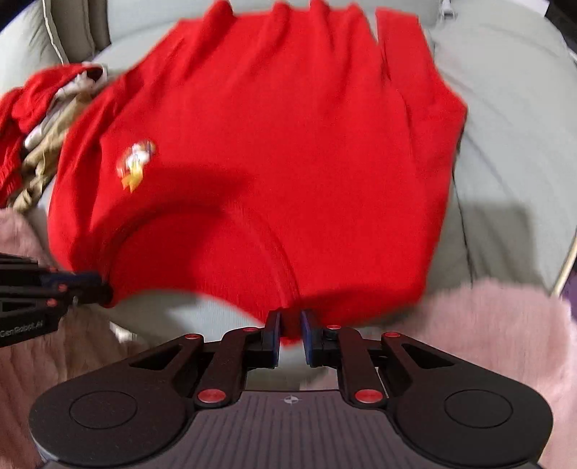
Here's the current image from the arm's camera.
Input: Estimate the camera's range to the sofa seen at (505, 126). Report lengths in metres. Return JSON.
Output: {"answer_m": 0.201}
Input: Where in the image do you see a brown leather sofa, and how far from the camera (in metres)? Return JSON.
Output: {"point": null, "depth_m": null}
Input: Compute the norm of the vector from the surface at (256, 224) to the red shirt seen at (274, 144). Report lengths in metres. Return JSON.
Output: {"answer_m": 0.081}
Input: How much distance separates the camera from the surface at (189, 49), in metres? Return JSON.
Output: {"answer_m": 0.320}
